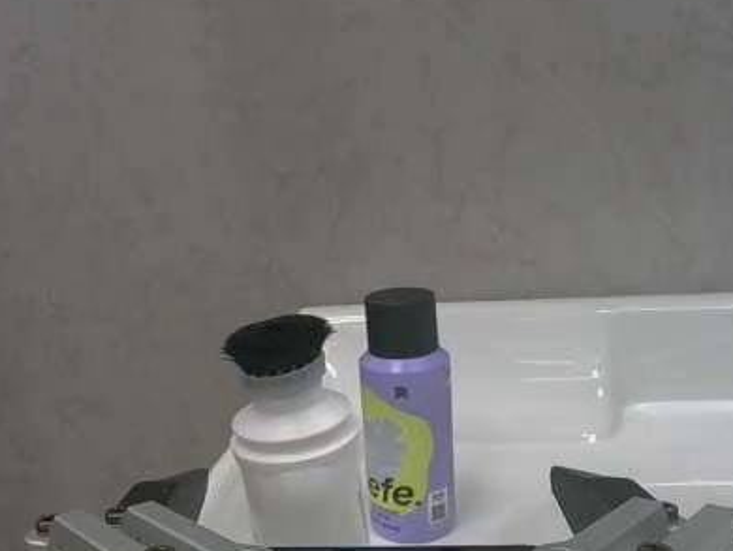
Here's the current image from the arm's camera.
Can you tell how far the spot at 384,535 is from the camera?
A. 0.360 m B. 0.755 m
A
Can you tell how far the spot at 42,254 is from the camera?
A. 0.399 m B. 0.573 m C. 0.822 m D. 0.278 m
B
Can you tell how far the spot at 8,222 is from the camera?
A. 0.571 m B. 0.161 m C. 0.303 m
A
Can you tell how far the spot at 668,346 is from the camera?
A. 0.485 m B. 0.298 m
A
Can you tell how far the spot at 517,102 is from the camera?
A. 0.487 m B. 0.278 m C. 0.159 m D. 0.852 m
A
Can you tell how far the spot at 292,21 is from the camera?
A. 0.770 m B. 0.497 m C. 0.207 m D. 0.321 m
B
